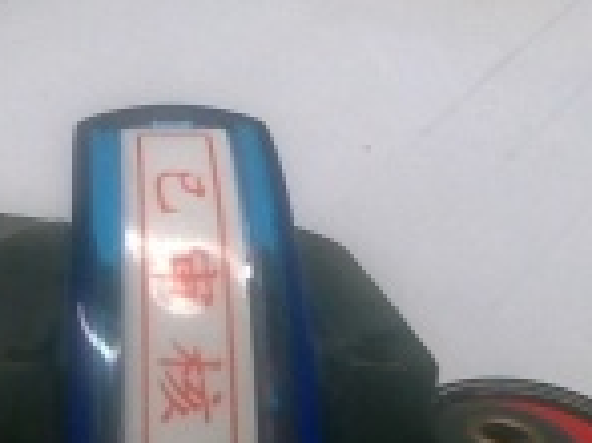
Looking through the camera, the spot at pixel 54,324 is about 0.080 metres away.
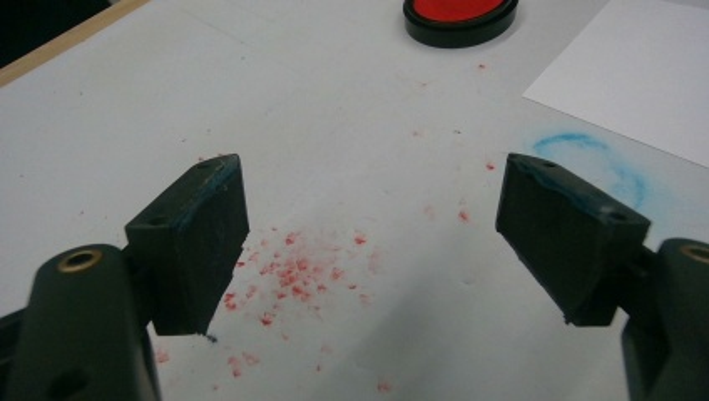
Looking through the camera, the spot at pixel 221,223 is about 0.091 metres away.
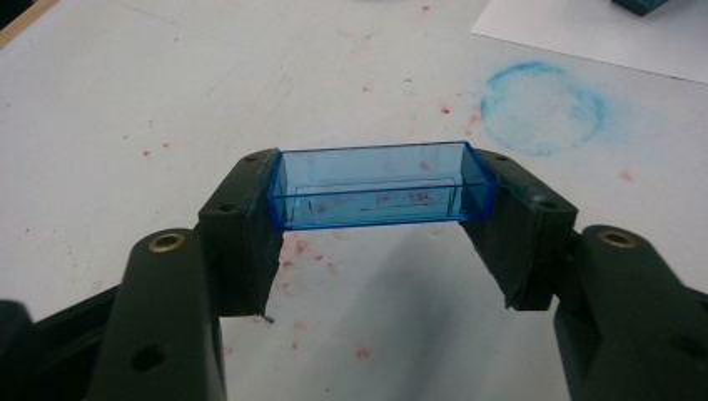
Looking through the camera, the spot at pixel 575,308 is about 0.070 metres away.
